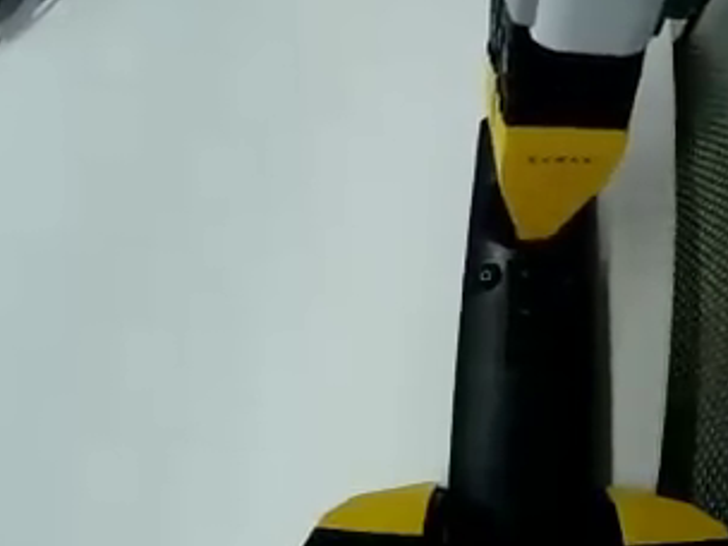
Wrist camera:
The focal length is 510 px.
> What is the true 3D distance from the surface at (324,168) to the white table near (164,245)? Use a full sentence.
The straight-line distance between the surface at (324,168) and the white table near (164,245) is 3.0 in.
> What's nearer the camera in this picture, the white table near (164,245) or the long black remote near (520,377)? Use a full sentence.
Checking the white table near (164,245) against the long black remote near (520,377), the one with less depth is the long black remote.
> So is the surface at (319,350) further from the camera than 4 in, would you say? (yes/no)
Yes.
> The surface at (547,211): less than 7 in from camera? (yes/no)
Yes.
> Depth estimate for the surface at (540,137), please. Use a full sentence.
The range from the camera to the surface at (540,137) is 3.9 in.
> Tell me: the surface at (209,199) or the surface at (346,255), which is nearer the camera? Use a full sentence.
Looking at the surface at (209,199) and the surface at (346,255), the camera sits closer to the surface at (346,255).
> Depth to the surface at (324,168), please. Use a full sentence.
The camera is separated from the surface at (324,168) by 7.7 in.
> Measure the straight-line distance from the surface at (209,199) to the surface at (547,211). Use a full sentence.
The estimated distance from the surface at (547,211) to the surface at (209,199) is 5.7 in.
